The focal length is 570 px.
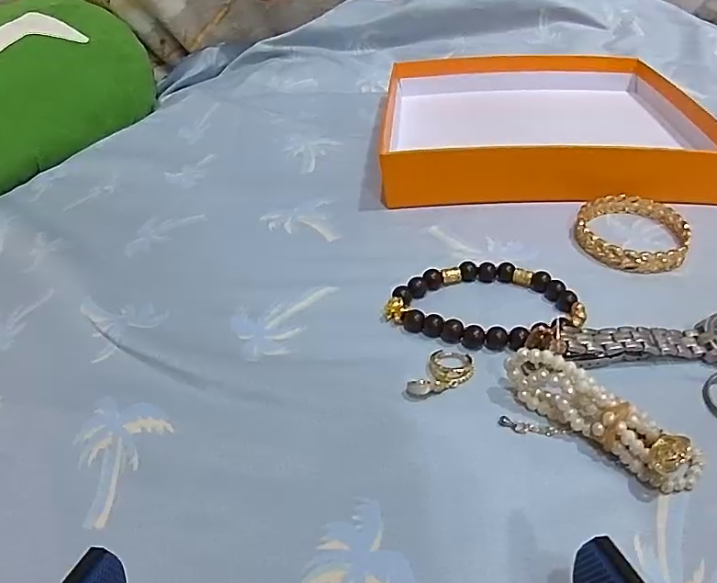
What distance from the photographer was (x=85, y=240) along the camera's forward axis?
0.334m

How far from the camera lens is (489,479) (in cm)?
15.3

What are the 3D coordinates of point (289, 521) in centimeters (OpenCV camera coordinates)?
(-2.0, 6.5, 15.0)

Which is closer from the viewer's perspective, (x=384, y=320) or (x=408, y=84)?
(x=384, y=320)

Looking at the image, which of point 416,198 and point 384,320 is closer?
point 384,320

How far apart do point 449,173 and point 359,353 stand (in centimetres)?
12.2

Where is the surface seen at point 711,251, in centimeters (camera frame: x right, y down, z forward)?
(16.7, -2.6, 23.3)

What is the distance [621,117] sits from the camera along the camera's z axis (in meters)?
0.375

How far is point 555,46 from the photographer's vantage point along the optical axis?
47.5 cm

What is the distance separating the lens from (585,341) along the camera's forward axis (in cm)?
18.2

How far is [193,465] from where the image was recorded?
173 mm

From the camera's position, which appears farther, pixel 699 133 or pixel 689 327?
pixel 699 133

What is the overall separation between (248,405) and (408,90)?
0.345 metres

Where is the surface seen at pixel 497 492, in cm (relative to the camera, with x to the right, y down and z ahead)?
(4.0, 5.6, 14.8)

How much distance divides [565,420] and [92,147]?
49.7cm

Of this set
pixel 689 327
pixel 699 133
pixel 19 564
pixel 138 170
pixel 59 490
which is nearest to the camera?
pixel 19 564

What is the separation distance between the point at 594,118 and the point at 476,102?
0.093m

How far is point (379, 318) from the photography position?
0.221 meters

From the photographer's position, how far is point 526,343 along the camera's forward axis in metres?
0.188

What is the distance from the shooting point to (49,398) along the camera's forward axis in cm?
21.2

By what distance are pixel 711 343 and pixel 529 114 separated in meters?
0.263

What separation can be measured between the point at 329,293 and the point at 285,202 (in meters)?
0.103

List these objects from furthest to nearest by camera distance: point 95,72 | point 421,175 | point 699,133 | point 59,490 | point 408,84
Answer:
1. point 95,72
2. point 408,84
3. point 699,133
4. point 421,175
5. point 59,490
